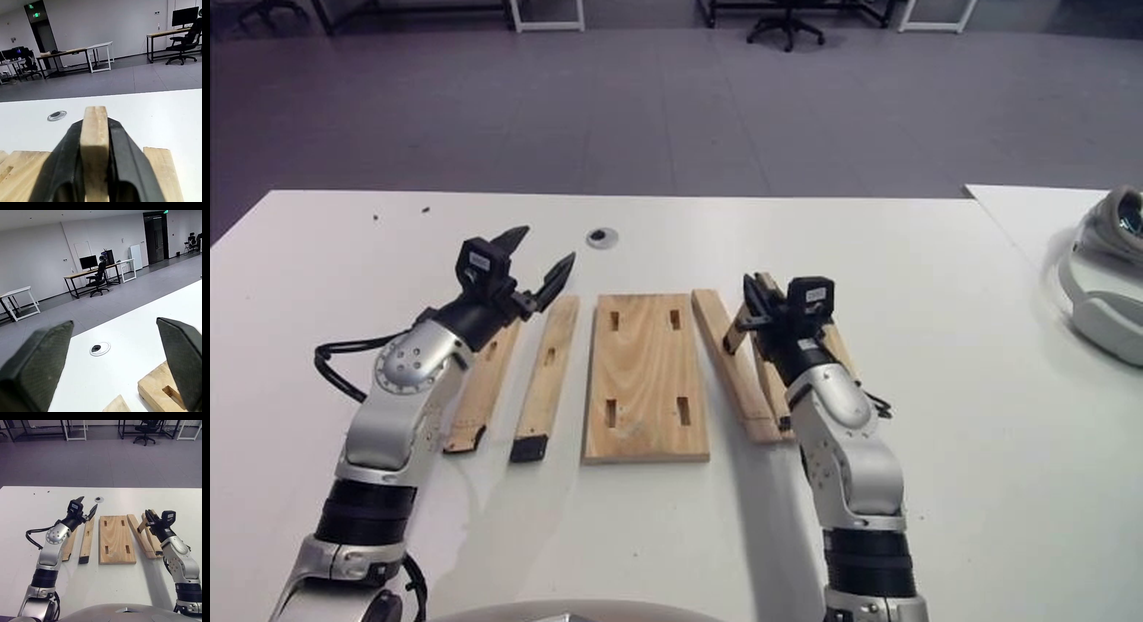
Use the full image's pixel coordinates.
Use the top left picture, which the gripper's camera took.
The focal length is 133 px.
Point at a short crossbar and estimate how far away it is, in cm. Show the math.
Location: (95, 140)
Edges: (80, 154), (108, 154)
Size in the image = 108 − 80 = 28 px
Real size ≈ 1.3 cm
Distance = focal length × real size ÷ size in the image = 133 × 1.3 ÷ 28 = 6.2 cm
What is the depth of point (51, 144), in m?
0.250
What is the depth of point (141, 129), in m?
0.233
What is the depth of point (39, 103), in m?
0.428
